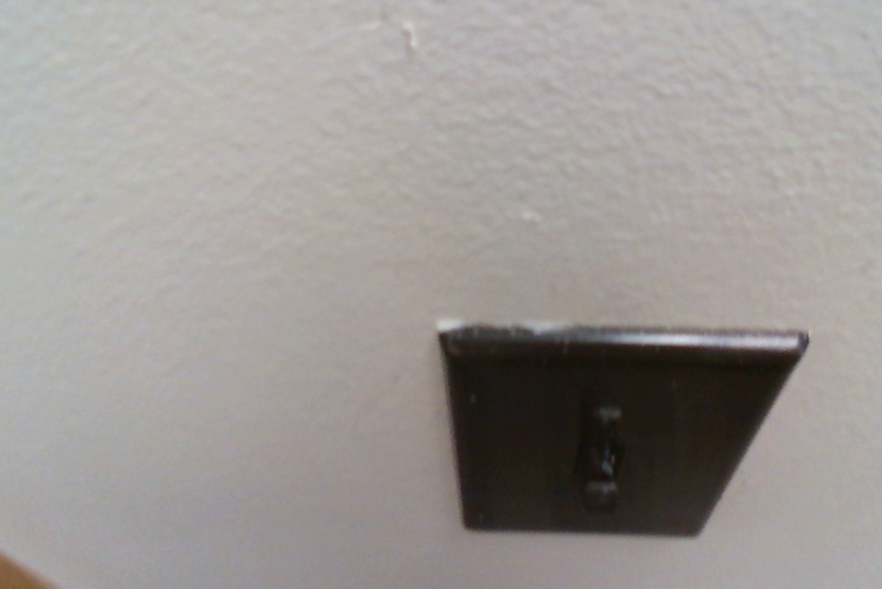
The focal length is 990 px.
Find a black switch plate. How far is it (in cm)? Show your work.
Pixel: (524, 444)
Opposite edges: (453, 427), (755, 433)
Apparent size = √((755 − 453)² + (433 − 427)²) = 302 px
Real size ≈ 6.6 cm
Depth = focal length × real size / apparent size = 990 × 6.6 / 302 = 21.6 cm
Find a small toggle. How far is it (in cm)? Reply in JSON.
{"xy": [604, 462], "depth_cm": 22.3}
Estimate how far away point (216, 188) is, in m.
0.165
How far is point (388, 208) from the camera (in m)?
0.167
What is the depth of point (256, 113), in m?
0.151
